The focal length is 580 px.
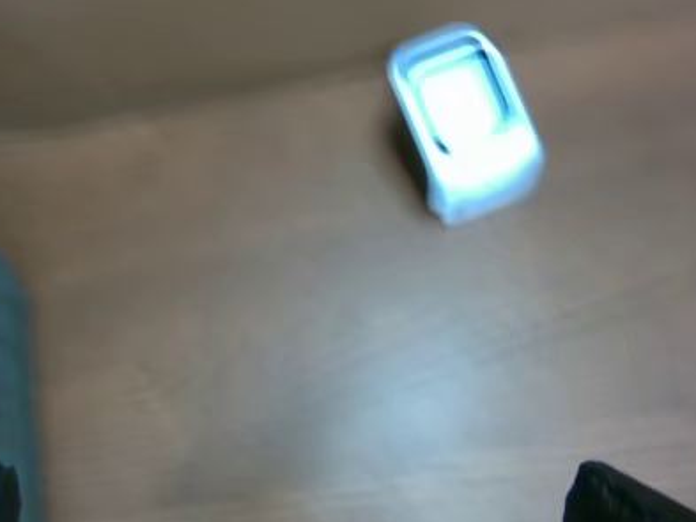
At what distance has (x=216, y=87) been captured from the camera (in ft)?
1.851

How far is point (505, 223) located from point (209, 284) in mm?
264

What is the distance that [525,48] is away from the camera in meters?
0.595

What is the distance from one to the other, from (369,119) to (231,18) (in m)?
0.156

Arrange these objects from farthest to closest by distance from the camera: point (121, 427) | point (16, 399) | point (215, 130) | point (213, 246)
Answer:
point (215, 130)
point (213, 246)
point (121, 427)
point (16, 399)

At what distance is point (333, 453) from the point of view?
1.460 feet

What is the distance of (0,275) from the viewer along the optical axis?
0.429 m

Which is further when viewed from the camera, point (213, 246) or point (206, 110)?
point (206, 110)

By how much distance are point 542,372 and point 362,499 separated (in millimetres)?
175

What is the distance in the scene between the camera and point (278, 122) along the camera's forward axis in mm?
560

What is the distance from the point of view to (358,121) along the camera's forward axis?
0.562 meters

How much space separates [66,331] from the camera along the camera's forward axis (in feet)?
1.559

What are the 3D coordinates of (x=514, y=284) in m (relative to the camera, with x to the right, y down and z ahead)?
(0.138, 0.020, 0.502)

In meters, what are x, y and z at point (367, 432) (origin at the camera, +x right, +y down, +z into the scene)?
(0.014, 0.135, 0.452)

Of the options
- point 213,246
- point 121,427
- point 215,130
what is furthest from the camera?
point 215,130

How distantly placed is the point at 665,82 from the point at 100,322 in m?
0.568

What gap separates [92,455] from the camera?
437 mm

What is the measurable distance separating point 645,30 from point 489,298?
327mm

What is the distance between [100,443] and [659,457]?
43.4 cm

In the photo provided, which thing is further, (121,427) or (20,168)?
(20,168)

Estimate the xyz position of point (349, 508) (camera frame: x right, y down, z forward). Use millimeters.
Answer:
(1, 188, 430)

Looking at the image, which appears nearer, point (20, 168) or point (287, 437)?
point (287, 437)

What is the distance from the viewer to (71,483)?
428mm
